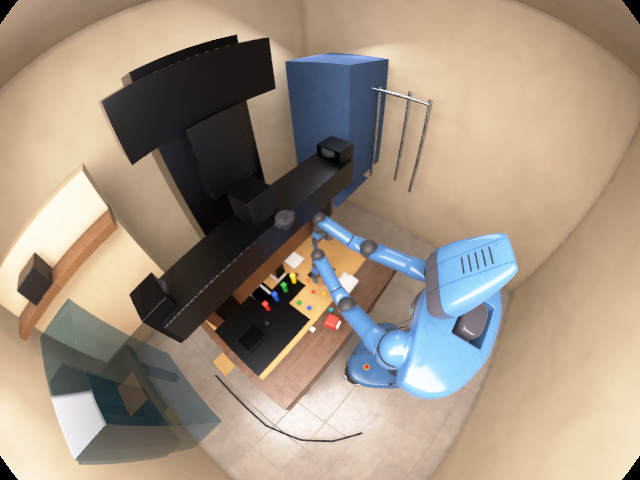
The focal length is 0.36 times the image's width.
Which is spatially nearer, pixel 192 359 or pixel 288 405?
pixel 288 405

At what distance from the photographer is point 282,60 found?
1.724m

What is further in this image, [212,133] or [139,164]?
[139,164]

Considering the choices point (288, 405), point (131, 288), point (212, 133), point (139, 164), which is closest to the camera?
point (212, 133)

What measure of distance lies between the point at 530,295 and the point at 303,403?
7.688 feet

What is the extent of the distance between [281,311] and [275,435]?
3.942ft

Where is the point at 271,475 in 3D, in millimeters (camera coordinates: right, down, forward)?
(-398, 1931, 1175)

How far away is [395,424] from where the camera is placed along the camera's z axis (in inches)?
56.36

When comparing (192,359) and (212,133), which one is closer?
(212,133)

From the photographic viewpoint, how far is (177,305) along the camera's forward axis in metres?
0.742

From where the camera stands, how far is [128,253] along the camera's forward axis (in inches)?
39.66

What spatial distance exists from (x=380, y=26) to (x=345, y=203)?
7.057ft

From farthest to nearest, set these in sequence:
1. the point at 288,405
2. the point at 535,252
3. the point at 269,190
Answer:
the point at 535,252 > the point at 288,405 > the point at 269,190

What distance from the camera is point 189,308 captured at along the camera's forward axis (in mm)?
763

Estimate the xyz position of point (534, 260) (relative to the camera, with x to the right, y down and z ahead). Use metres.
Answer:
(2.169, 0.207, 1.638)

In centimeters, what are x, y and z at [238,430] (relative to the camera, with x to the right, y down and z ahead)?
(-69.6, 162.6, 143.0)

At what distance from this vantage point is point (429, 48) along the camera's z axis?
3.902 feet

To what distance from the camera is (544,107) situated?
34.73 inches

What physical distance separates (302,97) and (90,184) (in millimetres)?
1519

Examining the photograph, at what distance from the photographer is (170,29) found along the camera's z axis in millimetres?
851

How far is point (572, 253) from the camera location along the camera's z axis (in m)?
1.086

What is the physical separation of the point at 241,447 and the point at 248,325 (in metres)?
1.269

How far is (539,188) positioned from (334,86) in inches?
71.18
